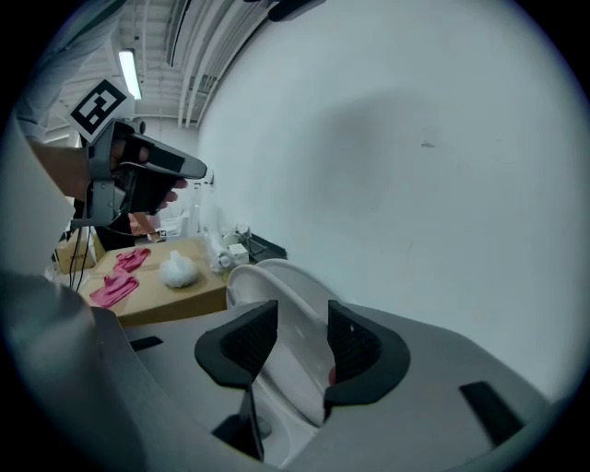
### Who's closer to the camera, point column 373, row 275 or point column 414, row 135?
point column 414, row 135

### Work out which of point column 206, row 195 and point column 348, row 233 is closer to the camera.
point column 348, row 233

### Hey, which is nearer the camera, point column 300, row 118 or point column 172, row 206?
point column 300, row 118

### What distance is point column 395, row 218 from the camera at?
247 mm

